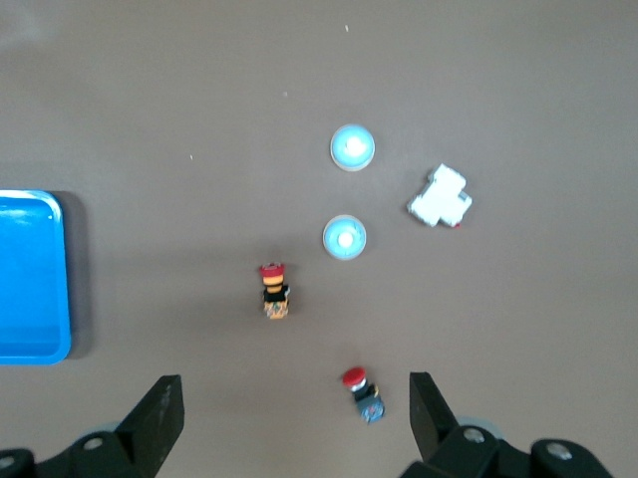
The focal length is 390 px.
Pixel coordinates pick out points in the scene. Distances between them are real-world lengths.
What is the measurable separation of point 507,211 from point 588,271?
0.155 meters

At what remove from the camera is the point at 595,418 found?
0.601m

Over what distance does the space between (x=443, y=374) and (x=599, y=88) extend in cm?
48.0

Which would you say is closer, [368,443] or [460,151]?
[460,151]

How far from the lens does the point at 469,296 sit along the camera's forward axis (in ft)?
1.920

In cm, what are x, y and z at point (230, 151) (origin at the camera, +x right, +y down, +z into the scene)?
(-13.4, -13.2, 57.1)

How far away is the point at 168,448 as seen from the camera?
13.3cm

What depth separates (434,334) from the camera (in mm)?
593

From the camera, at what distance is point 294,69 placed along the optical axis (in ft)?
1.829

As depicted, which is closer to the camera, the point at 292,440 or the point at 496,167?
the point at 496,167

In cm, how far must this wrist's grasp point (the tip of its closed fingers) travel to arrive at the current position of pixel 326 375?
46.6

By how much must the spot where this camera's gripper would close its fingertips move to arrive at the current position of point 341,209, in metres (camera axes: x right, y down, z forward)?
(0.041, -0.106, 0.413)

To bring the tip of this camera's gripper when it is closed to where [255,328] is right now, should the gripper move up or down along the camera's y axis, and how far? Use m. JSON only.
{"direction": "down", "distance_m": 0.076}

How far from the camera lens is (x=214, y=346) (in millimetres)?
602

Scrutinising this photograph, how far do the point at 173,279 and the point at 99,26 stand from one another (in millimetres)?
386

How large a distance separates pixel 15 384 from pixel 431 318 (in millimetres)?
671

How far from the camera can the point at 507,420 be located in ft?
1.984

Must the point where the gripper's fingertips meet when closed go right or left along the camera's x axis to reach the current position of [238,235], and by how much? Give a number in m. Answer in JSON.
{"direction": "left", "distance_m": 0.114}

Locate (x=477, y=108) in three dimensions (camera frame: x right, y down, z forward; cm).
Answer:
(22.6, -19.3, 55.6)

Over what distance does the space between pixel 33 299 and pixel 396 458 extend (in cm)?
62.7

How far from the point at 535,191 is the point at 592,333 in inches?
9.35

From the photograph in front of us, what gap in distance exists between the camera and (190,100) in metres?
0.565

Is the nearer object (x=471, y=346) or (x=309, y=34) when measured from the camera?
(x=309, y=34)

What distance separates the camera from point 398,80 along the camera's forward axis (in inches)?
21.88

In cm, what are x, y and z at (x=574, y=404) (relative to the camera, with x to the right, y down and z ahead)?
(39.8, 25.8, 59.9)
